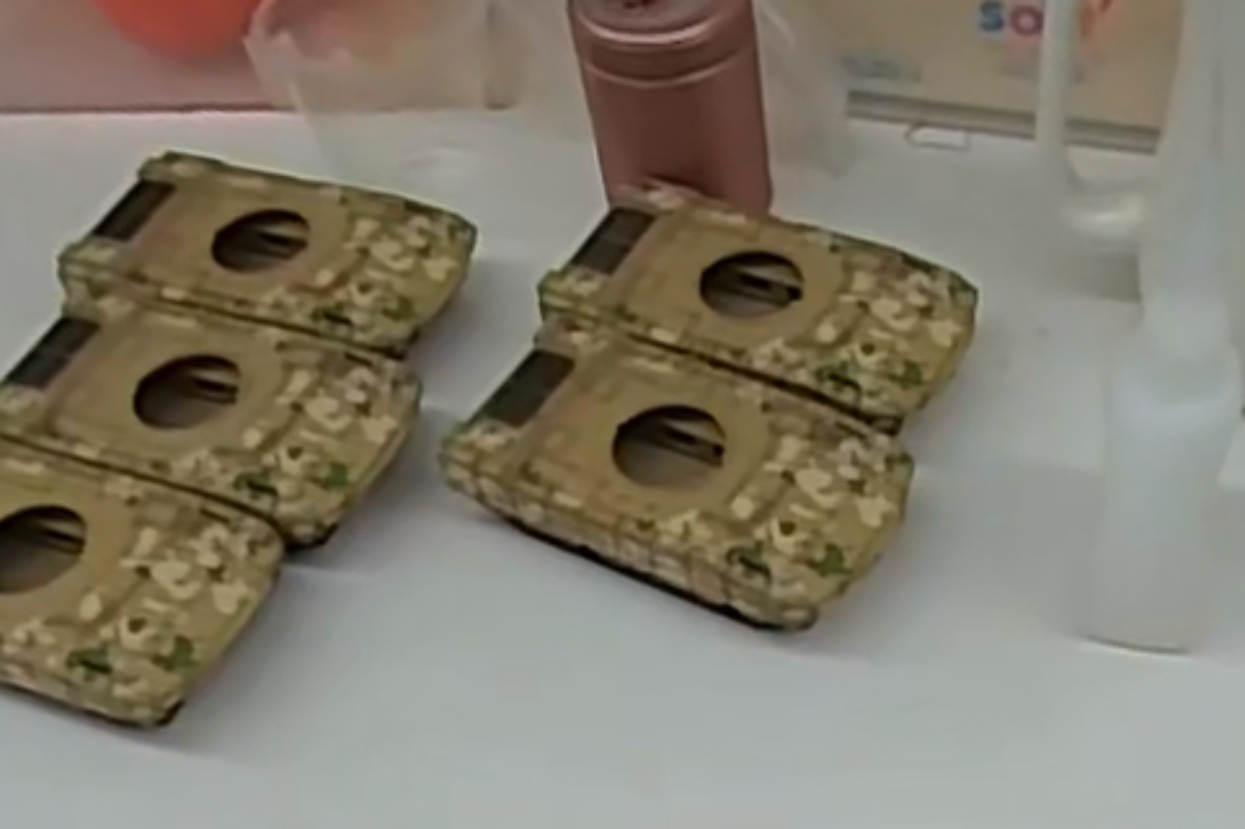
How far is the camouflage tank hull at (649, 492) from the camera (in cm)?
36.6
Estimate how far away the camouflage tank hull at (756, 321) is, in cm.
40.0
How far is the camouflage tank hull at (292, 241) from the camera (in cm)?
42.3
